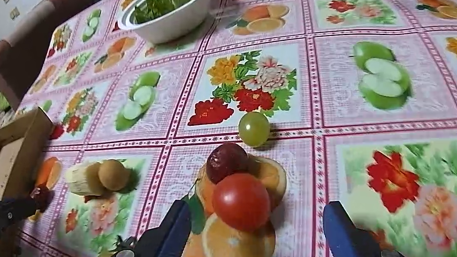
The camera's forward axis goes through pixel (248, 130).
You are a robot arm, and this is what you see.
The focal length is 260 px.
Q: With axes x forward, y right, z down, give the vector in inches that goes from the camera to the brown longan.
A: (7.1, -4.5, 1.1)
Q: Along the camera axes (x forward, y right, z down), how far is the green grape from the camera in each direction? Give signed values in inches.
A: (6.9, -0.1, -0.2)
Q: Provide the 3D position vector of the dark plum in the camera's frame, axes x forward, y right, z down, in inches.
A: (6.2, -0.7, 0.6)
